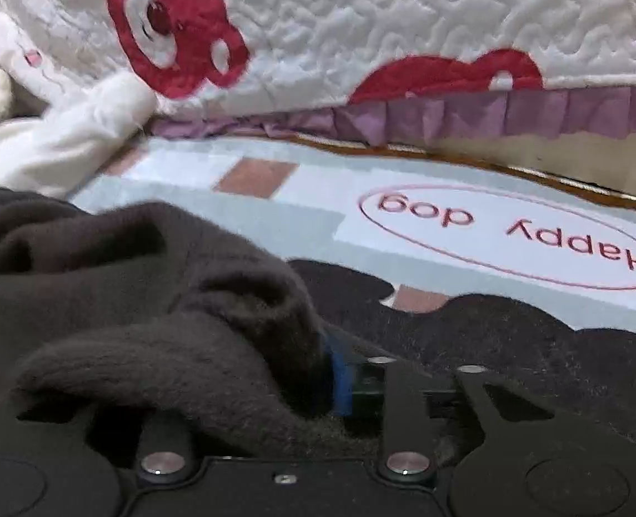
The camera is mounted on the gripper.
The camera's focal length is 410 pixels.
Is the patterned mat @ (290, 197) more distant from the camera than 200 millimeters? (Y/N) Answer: Y
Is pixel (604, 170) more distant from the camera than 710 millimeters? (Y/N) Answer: N
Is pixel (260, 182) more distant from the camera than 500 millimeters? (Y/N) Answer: N
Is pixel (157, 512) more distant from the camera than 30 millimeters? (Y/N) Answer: Y
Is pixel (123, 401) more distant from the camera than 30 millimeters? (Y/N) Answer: Y
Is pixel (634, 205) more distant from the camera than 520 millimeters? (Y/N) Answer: N
